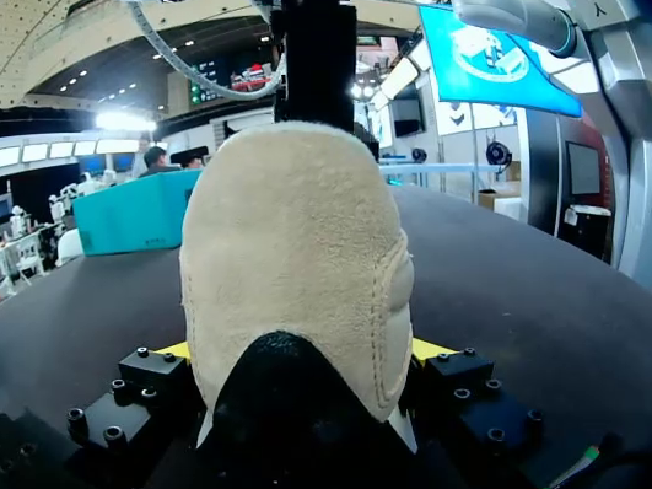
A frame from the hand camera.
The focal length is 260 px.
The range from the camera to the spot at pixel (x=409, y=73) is 451.6 centimetres.
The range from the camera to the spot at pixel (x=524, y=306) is 16.7 centimetres.
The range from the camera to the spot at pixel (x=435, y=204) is 57.9 centimetres.
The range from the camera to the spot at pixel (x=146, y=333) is 17.6 centimetres.
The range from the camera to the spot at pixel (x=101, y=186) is 402.7 centimetres.
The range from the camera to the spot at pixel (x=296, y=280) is 5.7 centimetres.
